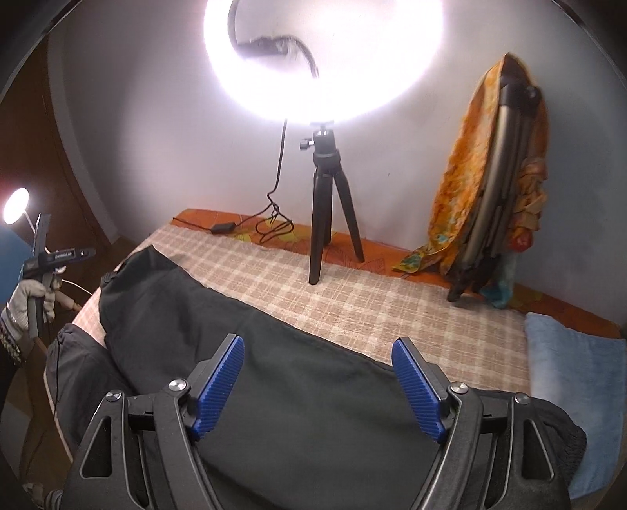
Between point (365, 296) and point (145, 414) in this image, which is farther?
point (365, 296)

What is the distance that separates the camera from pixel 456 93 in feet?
0.668

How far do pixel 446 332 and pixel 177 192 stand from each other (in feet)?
2.211

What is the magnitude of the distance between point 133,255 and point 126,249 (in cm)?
90.8

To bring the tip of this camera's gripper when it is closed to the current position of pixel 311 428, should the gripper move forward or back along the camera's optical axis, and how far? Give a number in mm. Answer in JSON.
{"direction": "forward", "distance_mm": 70}

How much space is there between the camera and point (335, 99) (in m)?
0.238

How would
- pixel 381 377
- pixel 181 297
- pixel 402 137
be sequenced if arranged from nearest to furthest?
1. pixel 381 377
2. pixel 402 137
3. pixel 181 297

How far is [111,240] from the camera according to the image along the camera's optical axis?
1139 millimetres

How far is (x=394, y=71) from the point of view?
0.684 feet

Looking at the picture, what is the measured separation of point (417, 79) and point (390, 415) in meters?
0.391

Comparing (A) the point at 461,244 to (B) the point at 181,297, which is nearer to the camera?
(A) the point at 461,244

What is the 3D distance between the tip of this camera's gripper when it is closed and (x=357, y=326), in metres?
0.186

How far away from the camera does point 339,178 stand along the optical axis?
28.1 cm

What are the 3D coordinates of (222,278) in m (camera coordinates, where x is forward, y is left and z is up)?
(0.392, 0.159, -0.014)

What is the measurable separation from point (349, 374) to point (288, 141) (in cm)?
34.0

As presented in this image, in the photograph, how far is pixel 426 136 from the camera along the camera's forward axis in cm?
27.0

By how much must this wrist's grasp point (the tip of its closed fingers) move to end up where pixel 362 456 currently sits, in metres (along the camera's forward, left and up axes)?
(0.043, -0.042, -0.134)

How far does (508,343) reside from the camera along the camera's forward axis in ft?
0.805

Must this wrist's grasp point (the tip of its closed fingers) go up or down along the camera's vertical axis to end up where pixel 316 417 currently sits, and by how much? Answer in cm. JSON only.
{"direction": "down", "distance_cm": 10.9}

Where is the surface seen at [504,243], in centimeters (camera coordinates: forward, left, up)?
(24.0, -24.1, 3.4)

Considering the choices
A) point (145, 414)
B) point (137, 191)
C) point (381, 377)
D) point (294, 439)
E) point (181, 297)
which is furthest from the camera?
point (137, 191)

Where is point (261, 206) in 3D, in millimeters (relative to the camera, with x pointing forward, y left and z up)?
(473, 110, 131)

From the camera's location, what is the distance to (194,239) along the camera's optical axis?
1.598 ft

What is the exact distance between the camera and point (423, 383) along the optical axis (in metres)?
0.075

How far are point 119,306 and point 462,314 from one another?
1.853 feet

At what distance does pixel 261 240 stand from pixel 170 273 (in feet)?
0.627

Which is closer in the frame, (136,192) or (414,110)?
(414,110)
